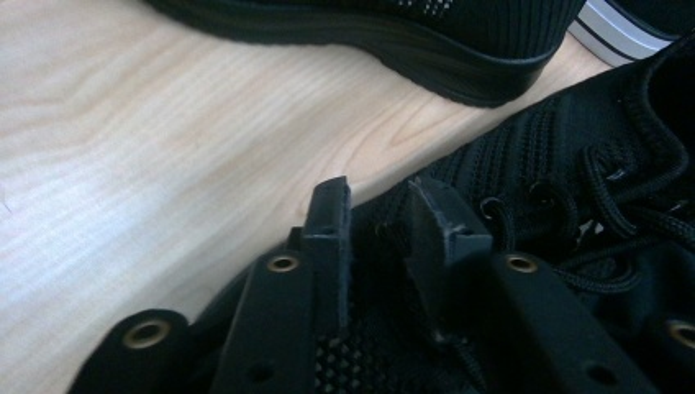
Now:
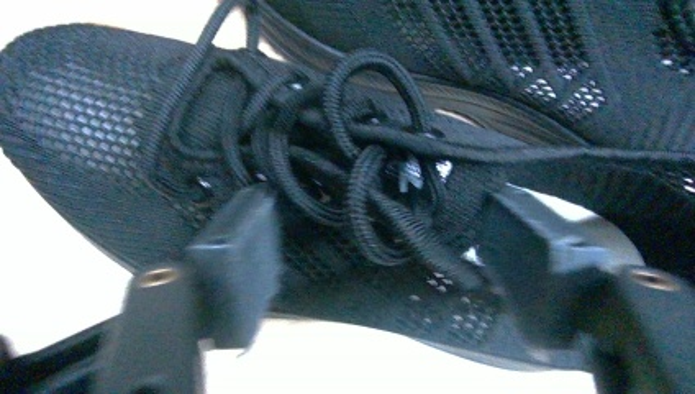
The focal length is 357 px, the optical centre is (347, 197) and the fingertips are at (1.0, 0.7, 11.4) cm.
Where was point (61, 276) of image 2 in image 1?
out of view
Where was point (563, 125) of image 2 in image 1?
[432, 29]
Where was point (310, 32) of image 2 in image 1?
out of view
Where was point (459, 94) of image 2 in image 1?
[347, 20]
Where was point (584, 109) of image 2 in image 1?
[442, 6]
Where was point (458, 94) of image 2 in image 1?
[347, 21]
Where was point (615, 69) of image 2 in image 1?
out of view
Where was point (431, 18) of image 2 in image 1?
out of view
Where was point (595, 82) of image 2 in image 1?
out of view
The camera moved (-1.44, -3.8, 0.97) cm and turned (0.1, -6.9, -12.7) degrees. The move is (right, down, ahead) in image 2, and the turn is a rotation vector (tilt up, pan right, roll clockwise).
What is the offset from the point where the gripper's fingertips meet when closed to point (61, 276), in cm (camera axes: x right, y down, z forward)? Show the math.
Same point in image 1: out of view, so can't triangulate
Depth by eye ~ 15.2 cm
Right of the camera = (x - centre x) * depth / focal length = (61 - 347) * 15.2 / 357 = -12.2 cm
Down from the camera = (y - centre y) * depth / focal length = (276 - 197) * 15.2 / 357 = 3.4 cm
From the fingertips = (right, down, depth) - fingertips = (-12.2, 3.4, 15.2) - (1.0, 0.7, 11.4) = (-13.2, 2.7, 3.8) cm
If I closed now, would that point be between the fingertips? no
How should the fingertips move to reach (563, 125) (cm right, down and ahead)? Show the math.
Same point in image 1: (432, 29)
Lens distortion: small
With the camera's turn undone = (432, 29) rotated by (-0.1, 6.9, 12.7) degrees = (516, 51)
Disparity in y = 51 - 125 = -74 px
Pixels from centre = 51 - 197 = -146 px
Depth = (focal length * move down - pixels from centre * move ahead) / disparity = (357 * (-3.8) - (-146) * 0.97) / (-74) = (-1356.6 - (-141.62)) / (-74) = -1214.98 / (-74) = 16.4 cm
Right of the camera = (x - centre x) * depth / focal length = (563 - 347) * 16.4 / 357 = 9.9 cm
Down from the camera = (y - centre y) * depth / focal length = (125 - 197) * 16.4 / 357 = -3.3 cm
From the fingertips = (right, down, depth) - fingertips = (9.9, -3.3, 16.4) - (1.0, 0.7, 11.4) = (8.9, -4.0, 5.0) cm
If I closed now, would that point be between the fingertips? no
